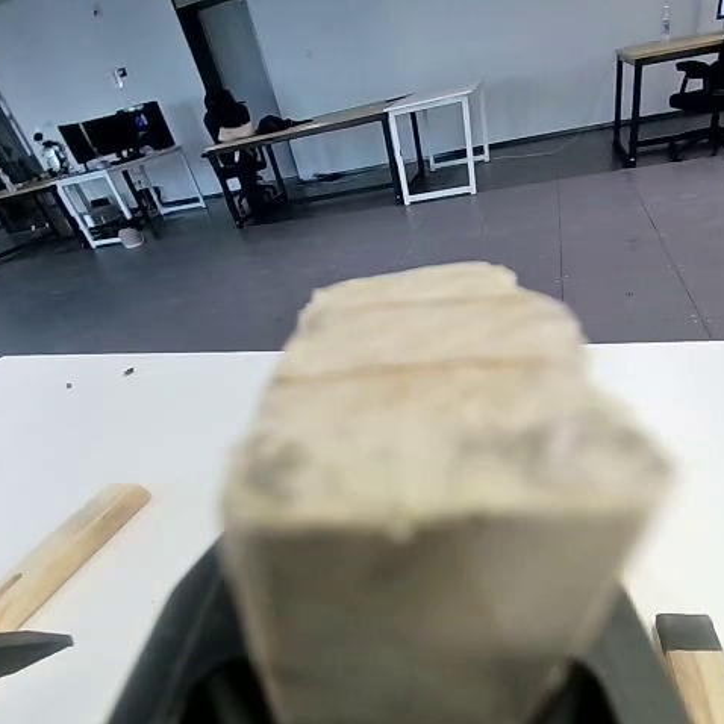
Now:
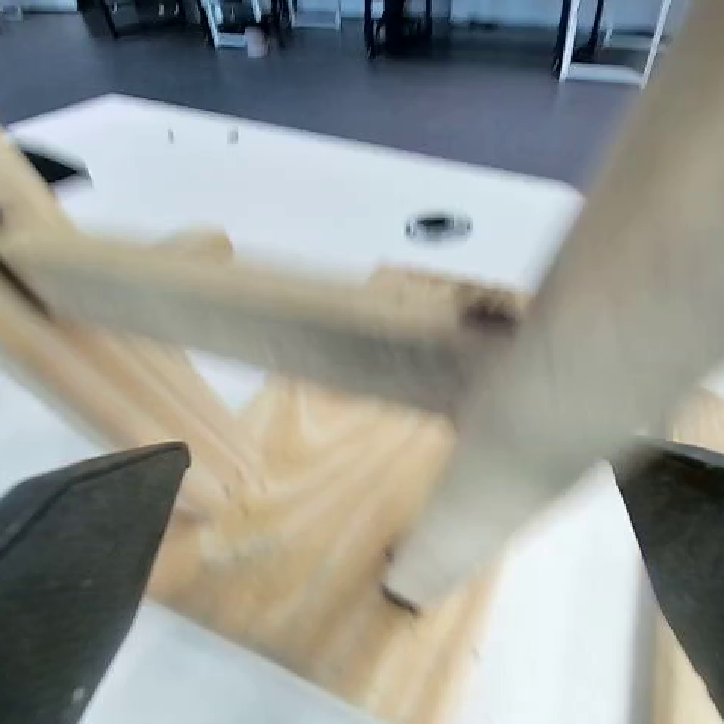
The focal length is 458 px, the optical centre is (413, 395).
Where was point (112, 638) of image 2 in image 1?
on the gripper
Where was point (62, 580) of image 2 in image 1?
on the gripper
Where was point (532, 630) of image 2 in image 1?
out of view
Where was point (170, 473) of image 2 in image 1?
on the gripper
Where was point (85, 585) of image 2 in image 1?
on the gripper
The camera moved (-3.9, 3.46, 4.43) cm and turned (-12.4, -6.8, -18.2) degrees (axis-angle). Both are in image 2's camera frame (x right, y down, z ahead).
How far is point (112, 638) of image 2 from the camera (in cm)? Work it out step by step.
In image 1: it moves with the camera, so can't triangulate
Depth by eye ≈ 7.5 cm
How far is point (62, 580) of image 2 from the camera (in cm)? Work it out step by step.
In image 1: it moves with the camera, so can't triangulate
Depth by eye ≈ 6.4 cm
